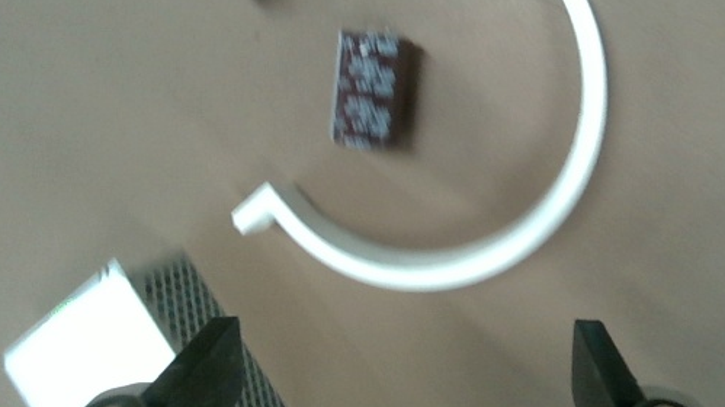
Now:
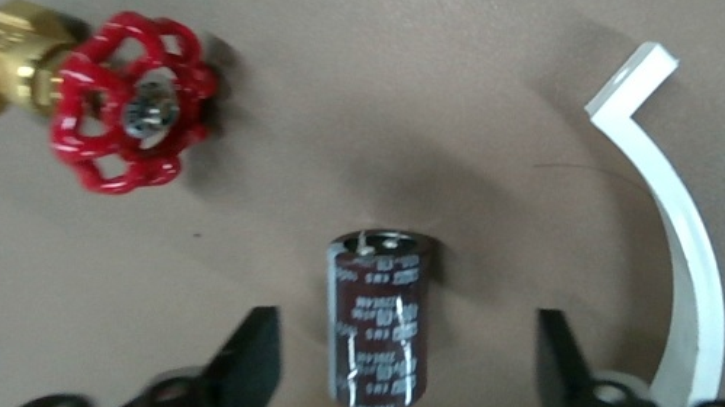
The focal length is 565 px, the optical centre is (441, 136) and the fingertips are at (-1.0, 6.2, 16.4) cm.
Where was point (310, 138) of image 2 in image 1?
out of view
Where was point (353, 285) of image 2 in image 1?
[351, 49]
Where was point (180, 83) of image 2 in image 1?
out of view
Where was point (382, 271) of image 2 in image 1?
[370, 40]
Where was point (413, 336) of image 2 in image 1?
[390, 98]
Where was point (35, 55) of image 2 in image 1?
out of view
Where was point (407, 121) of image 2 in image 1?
out of view
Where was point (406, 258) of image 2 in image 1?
[390, 38]
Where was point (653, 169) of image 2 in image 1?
out of view
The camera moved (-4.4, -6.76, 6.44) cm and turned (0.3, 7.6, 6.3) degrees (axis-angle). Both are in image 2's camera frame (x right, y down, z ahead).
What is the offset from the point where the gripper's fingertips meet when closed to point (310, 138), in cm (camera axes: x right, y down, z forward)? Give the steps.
Match in image 1: out of view, so can't triangulate
Depth ≈ 17.8 cm
Right of the camera = (x − centre x) × depth ÷ focal length = (310 − 441) × 17.8 ÷ 565 = -4.1 cm
Down from the camera = (y − centre y) × depth ÷ focal length = (138 − 136) × 17.8 ÷ 565 = 0.1 cm
Offset = (right, down, depth) − fingertips = (-4.1, 0.1, 17.8) − (-1.0, 6.2, 16.4) = (-3.1, -6.1, 1.4) cm
Would closing now pinch that exact spot? no
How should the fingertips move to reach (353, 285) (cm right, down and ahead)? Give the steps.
Match in image 1: (351, 49)
Lens distortion: small
With the camera's turn undone = (351, 49) rotated by (-0.3, -7.6, -6.3) degrees = (263, 64)
Parallax in y = 64 − 285 = -221 px
Pixels from centre = 64 − 136 = -72 px
Depth = (focal length × move down − pixels from centre × move ahead) ÷ parallax = (565 × (-6.76) − (-72) × 6.44) ÷ (-221) = (-3819.4 − (-463.68)) ÷ (-221) = -3355.72 ÷ (-221) = 15.2 cm
Right of the camera = (x − centre x) × depth ÷ focal length = (353 − 441) × 15.2 ÷ 565 = -2.4 cm
Down from the camera = (y − centre y) × depth ÷ focal length = (285 − 136) × 15.2 ÷ 565 = 4.0 cm
Offset = (right, down, depth) − fingertips = (-2.4, 4.0, 15.2) − (-1.0, 6.2, 16.4) = (-1.4, -2.2, -1.2) cm
Would closing now pinch that exact spot? no
